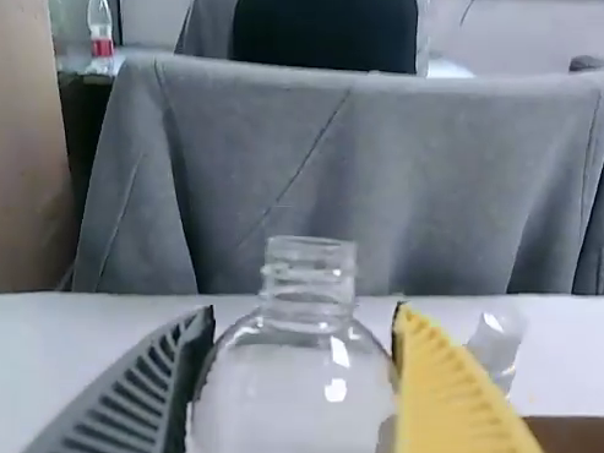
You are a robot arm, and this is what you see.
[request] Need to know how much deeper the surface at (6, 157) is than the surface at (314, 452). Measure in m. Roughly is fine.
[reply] ~0.83 metres
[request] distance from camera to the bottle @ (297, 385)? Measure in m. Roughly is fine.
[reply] ~0.11 metres
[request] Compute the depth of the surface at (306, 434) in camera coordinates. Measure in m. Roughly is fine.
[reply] ~0.10 metres
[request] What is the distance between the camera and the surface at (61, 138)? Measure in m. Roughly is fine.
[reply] ~1.17 metres
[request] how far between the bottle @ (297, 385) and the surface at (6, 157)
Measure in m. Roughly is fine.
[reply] ~0.98 metres
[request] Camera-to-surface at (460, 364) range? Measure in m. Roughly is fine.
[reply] ~0.10 metres
